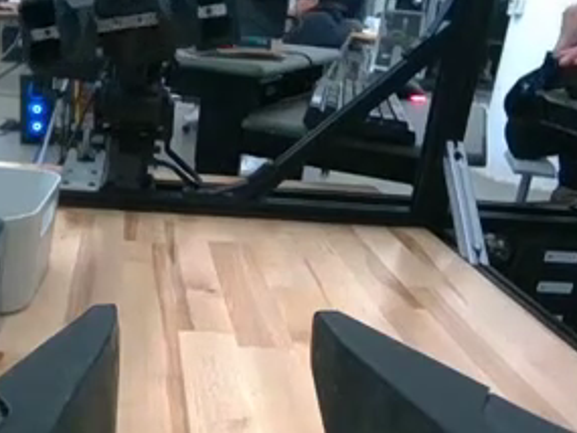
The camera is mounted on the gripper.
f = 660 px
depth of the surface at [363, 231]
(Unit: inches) I'd say 30.1 inches.
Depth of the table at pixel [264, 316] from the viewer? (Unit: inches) That's 21.1 inches.
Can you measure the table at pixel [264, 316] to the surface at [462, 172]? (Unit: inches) It comes to 13.5 inches.
